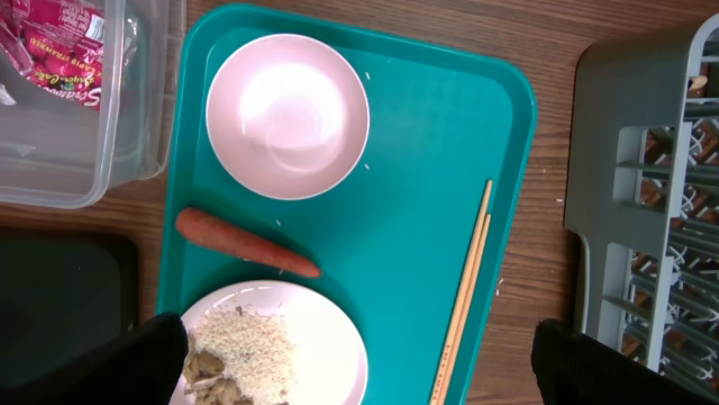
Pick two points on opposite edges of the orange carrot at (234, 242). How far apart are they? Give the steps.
Actual size ≈ 12.3 cm
Edge pixels: (176, 217), (311, 277)
Size in the image = √((311 - 176)² + (277 - 217)²) = 148 px
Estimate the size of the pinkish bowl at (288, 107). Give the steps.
Actual size ≈ 12.2 cm
Edge pixels: (288, 34), (288, 199)
Size in the image = 199 - 34 = 165 px
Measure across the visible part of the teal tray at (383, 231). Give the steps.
Actual size ≈ 30.4 cm
Edge pixels: (170, 170), (503, 248)
Size in the image = √((503 - 170)² + (248 - 170)²) = 342 px
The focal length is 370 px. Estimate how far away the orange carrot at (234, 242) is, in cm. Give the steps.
Distance from the camera = focal length × actual size / size in the image = 370 × 12.3 / 148 = 30.8 cm
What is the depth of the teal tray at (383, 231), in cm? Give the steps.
Distance from the camera = focal length × actual size / size in the image = 370 × 30.4 / 342 = 32.9 cm
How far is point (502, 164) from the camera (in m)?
0.341
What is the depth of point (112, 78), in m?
0.206
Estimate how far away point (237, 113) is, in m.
0.294
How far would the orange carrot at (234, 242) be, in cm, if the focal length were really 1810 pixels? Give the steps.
Distance from the camera = focal length × actual size / size in the image = 1810 × 12.3 / 148 = 150.4 cm
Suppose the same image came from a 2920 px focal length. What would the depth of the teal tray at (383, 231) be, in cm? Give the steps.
Distance from the camera = focal length × actual size / size in the image = 2920 × 30.4 / 342 = 259.6 cm
